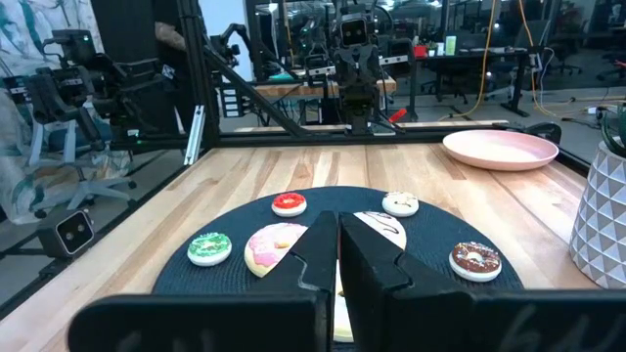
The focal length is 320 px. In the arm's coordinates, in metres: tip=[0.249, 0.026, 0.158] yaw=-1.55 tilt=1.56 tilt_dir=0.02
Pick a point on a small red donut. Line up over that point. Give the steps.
Small red donut: at (288, 200)
Spot straight below the gripper: below the picture
Error right in the picture ≈ -0.056 m
Error up in the picture ≈ 0.324 m
Picture right, in the arm's axes = (cos(yaw), sin(yaw)) = (cos(-1.55), sin(-1.55)) = (0.021, -1.000)
Picture up, in the arm's axes = (-sin(yaw), cos(yaw)) = (1.000, 0.021)
Move = error right × picture right + error up × picture up = -0.056 × (0.021, -1.000) + 0.324 × (1.000, 0.021) = (0.323, 0.063) m
Goal = tip + move = (0.249, 0.026) + (0.323, 0.063) = (0.572, 0.089) m
Length of the move = √(0.323² + 0.063²) = 0.329 m
Already lined up (within 0.02 m)? 0.329 ≥ 0.02, so no
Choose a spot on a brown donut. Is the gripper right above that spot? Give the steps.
Brown donut: at (476, 258)
Spot straight below the gripper: below the picture
Error right in the picture ≈ 0.146 m
Error up in the picture ≈ 0.175 m
Picture right, in the arm's axes = (cos(yaw), sin(yaw)) = (cos(-1.55), sin(-1.55)) = (0.021, -1.000)
Picture up, in the arm's axes = (-sin(yaw), cos(yaw)) = (1.000, 0.021)
Move = error right × picture right + error up × picture up = 0.146 × (0.021, -1.000) + 0.175 × (1.000, 0.021) = (0.178, -0.142) m
Goal = tip + move = (0.249, 0.026) + (0.178, -0.142) = (0.427, -0.116) m
Length of the move = √(0.178² + (-0.142)²) = 0.228 m
Lined up (within 0.02 m)? 0.228 ≥ 0.02, so no
